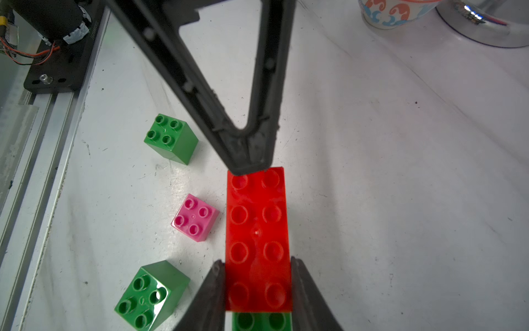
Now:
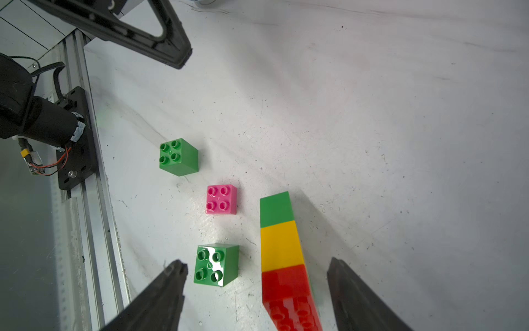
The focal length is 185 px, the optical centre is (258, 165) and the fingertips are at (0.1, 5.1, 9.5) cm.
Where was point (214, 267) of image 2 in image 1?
[147, 307]
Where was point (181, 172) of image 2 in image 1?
[167, 155]
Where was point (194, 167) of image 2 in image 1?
[185, 159]
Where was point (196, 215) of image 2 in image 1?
[160, 215]
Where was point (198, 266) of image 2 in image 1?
[128, 294]
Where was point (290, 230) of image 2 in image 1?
out of view
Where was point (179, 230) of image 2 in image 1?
[134, 220]
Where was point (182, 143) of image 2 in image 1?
[183, 127]
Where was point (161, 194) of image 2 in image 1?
[133, 165]
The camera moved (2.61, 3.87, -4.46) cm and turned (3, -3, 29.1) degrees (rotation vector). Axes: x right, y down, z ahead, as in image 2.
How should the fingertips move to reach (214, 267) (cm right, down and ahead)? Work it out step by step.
Match in image 1: (147, 307)
Lens distortion: small
Without the rotation = (147, 307) rotated by (-3, 3, -29.1) degrees = (241, 355)
Shift in y = 355 - 267 = 88 px
Pixels from centre = 355 - 165 = 190 px
Depth = (focal length * move down - pixels from centre * move ahead) / shift = (185 * 3.87 - 190 * (-4.46)) / 88 = (715.95 - (-847.4)) / 88 = 1563.35 / 88 = 17.8 cm
Right of the camera ~ -4.2 cm
Down from the camera ~ 9.2 cm
From the fingertips = (right, down, depth) - fingertips = (-4.2, 9.2, 17.8) - (0.1, 5.1, 9.5) = (-4.3, 4.1, 8.3) cm
Between the fingers? no
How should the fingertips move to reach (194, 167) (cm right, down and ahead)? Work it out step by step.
Match in image 1: (185, 159)
Lens distortion: small
Without the rotation = (185, 159) rotated by (-3, 3, -29.1) degrees = (204, 202)
Shift in y = 202 - 167 = 35 px
Pixels from centre = 202 - 165 = 37 px
Depth = (focal length * move down - pixels from centre * move ahead) / shift = (185 * 3.87 - 37 * (-4.46)) / 35 = (715.95 - (-165.02)) / 35 = 880.97 / 35 = 25.2 cm
Right of the camera = (x - centre x) * depth / focal length = (194 - 258) * 25.2 / 185 = -8.7 cm
Down from the camera = (y - centre y) * depth / focal length = (167 - 165) * 25.2 / 185 = 0.3 cm
From the fingertips = (right, down, depth) - fingertips = (-8.7, 0.3, 25.2) - (0.1, 5.1, 9.5) = (-8.8, -4.8, 15.7) cm
Between the fingers? no
